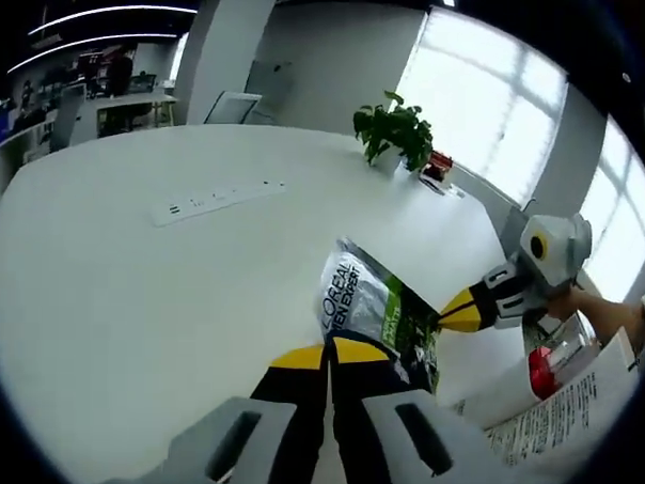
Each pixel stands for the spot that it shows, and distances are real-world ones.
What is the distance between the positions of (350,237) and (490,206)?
2.228m

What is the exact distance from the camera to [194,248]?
0.786 ft

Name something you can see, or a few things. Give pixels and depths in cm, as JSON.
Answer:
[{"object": "big white counter", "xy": [134, 291], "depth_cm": 16.3}, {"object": "built-in power strip", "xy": [217, 199], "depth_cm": 33.7}, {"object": "potted plant", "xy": [393, 130], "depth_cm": 75.1}]

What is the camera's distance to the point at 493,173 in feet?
5.609

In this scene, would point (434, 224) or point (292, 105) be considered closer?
point (434, 224)

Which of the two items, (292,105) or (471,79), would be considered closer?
(471,79)

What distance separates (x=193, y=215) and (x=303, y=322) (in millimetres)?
216

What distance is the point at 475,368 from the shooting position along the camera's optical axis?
21.0cm

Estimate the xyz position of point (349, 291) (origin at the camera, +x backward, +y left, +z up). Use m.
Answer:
(-0.159, -0.020, -0.035)

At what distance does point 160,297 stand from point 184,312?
3.1 centimetres

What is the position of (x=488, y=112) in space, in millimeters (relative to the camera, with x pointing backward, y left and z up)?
(-1502, -1653, 1265)

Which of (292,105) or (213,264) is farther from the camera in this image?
(292,105)

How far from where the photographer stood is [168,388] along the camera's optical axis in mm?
114

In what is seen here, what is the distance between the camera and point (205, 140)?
571 millimetres

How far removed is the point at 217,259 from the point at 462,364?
0.328 metres

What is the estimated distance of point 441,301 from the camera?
303 mm

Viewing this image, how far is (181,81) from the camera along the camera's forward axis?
171.3cm

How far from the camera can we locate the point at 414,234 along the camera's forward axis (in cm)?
46.9
